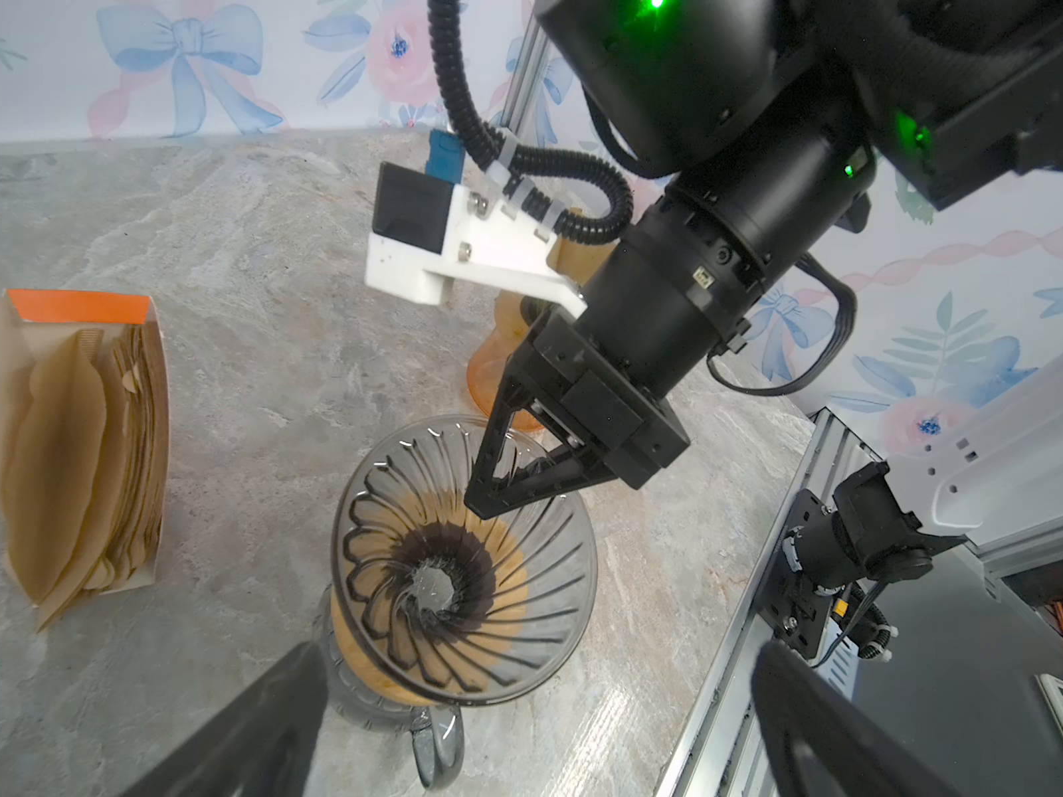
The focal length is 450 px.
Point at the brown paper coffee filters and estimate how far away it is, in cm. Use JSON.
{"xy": [75, 449], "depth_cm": 23.2}
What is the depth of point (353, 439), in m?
0.372
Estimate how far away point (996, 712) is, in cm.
49.1
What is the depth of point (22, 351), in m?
0.215
